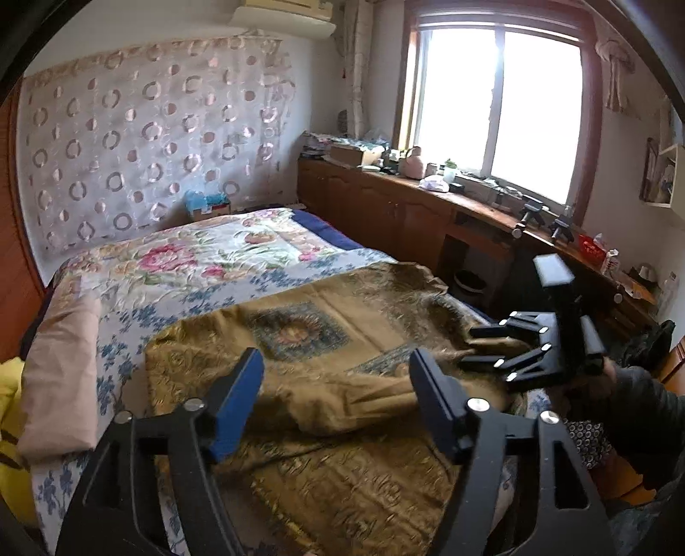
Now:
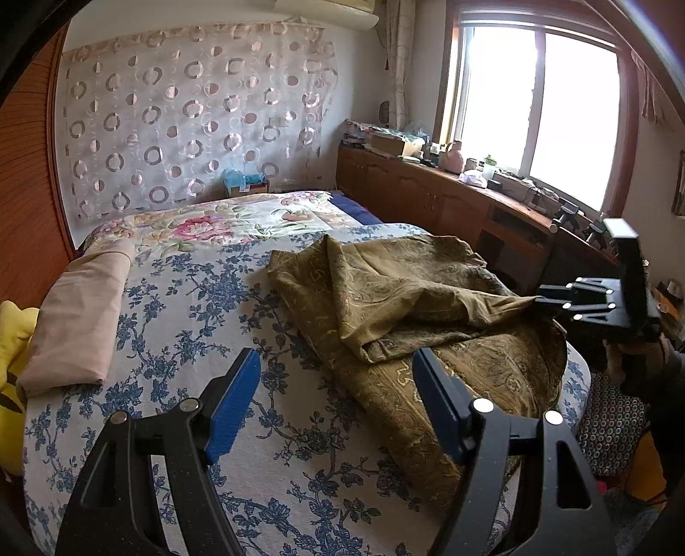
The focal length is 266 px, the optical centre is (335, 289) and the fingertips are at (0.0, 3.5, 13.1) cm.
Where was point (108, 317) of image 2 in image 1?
[86, 384]
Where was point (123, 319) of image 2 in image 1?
[101, 382]
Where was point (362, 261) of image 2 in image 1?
[320, 302]
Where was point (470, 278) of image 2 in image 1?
[430, 308]
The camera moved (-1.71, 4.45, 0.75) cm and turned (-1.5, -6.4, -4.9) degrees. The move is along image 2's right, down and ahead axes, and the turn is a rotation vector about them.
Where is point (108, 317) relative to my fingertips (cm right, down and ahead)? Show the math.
Match in image 1: (86, 384)
Lens distortion: too large to triangulate
Depth by eye: about 19.5 cm
Right of the camera: about -23.2 cm
Down from the camera: about 2.8 cm
From the fingertips = (right, down, depth) - fingertips = (-23.2, 2.8, 19.5) - (0.0, 3.5, 13.1) = (-23.2, -0.7, 6.4) cm
Between the fingers? no
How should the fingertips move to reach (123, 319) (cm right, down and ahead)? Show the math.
Match in image 1: (101, 382)
Lens distortion: too large to triangulate
Depth by eye: about 22.1 cm
Right of the camera: about -23.3 cm
Down from the camera: about 3.2 cm
From the fingertips = (right, down, depth) - fingertips = (-23.3, 3.2, 22.1) - (0.0, 3.5, 13.1) = (-23.3, -0.3, 9.0) cm
Between the fingers? no
